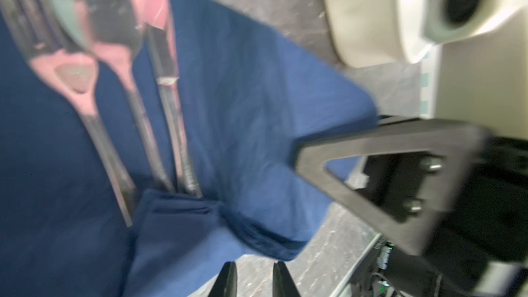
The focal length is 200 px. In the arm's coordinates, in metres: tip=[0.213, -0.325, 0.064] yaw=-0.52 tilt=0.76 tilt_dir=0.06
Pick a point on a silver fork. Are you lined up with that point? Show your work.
Silver fork: at (66, 68)
Spot straight below the gripper: (214, 244)
Offset right in the image ≈ -0.064 m
Offset up in the image ≈ 0.090 m
Image right, in the arm's axes = (cos(yaw), sin(yaw)) = (cos(-0.52), sin(-0.52)) = (0.868, -0.497)
Image up, in the arm's axes = (-sin(yaw), cos(yaw)) = (0.497, 0.868)
Move = offset right × image right + offset up × image up = -0.064 × (0.868, -0.497) + 0.090 × (0.497, 0.868) = (-0.011, 0.110) m
New position = tip + move = (0.213, -0.325) + (-0.011, 0.110) = (0.202, -0.215) m
Length of the move = √((-0.011)² + 0.110²) = 0.111 m
Lined up (within 0.02 m)? 0.111 ≥ 0.02, so no
